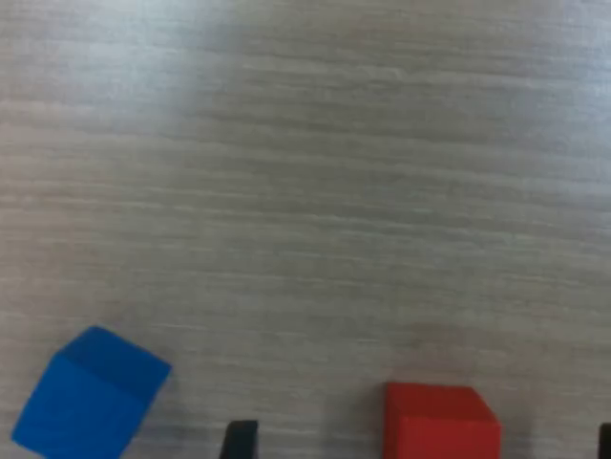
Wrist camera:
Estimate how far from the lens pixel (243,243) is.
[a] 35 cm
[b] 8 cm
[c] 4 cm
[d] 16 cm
[d] 16 cm
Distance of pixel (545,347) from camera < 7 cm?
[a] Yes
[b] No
[b] No
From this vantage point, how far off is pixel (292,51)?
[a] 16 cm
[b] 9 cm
[a] 16 cm
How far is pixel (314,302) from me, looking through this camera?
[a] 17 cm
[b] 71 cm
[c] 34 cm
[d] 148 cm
[a] 17 cm
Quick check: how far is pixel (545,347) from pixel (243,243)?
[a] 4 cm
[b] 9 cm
[b] 9 cm
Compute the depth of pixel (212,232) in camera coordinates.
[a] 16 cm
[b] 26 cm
[a] 16 cm
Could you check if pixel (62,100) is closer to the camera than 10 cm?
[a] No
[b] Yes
[a] No
